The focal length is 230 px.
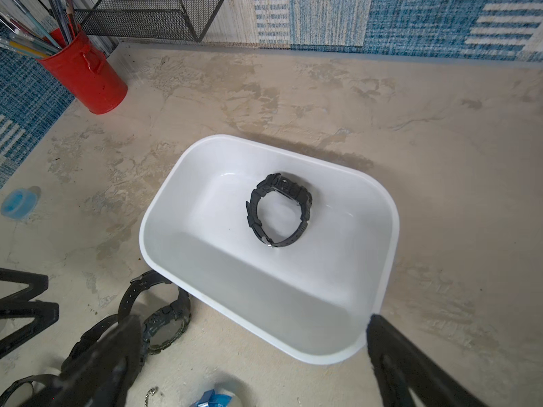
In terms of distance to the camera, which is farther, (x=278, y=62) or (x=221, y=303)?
(x=278, y=62)

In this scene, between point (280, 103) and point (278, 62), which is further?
point (278, 62)

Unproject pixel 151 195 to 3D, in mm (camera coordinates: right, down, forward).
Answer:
(-190, -11, 345)

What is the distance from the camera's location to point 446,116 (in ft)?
1.060

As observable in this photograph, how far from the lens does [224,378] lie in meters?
0.237

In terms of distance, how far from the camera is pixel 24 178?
0.411 metres

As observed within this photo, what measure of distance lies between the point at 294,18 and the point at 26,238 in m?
0.582

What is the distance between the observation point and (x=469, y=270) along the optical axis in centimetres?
24.6

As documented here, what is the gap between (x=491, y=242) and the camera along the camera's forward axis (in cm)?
25.4

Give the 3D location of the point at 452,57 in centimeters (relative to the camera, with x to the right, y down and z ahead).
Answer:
(28.6, -21.7, 38.4)

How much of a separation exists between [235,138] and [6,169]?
1.914 ft

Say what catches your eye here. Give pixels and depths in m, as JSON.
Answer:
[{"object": "storage box", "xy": [159, 217], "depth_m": 0.268}]

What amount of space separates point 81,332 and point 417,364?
0.368 metres

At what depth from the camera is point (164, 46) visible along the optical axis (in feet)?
1.695

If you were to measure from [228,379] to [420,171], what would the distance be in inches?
12.37

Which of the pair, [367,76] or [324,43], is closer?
[367,76]

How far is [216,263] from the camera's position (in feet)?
0.929

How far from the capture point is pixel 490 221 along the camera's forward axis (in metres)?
0.262
